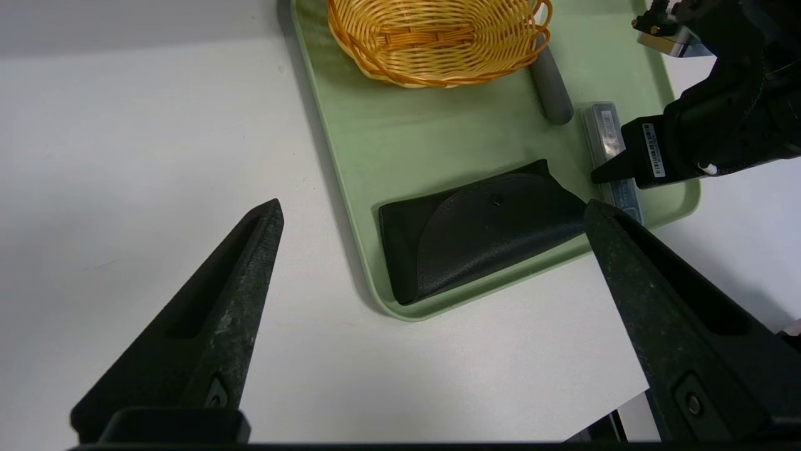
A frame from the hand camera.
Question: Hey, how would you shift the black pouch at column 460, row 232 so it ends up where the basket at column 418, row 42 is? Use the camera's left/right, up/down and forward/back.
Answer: left: 2.7 centimetres, up: 14.5 centimetres, forward: 3.1 centimetres

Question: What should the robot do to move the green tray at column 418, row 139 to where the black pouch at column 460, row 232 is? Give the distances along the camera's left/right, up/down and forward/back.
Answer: right: 2.7 centimetres, down: 7.2 centimetres, back: 3.7 centimetres

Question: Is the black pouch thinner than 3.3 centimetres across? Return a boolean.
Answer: false

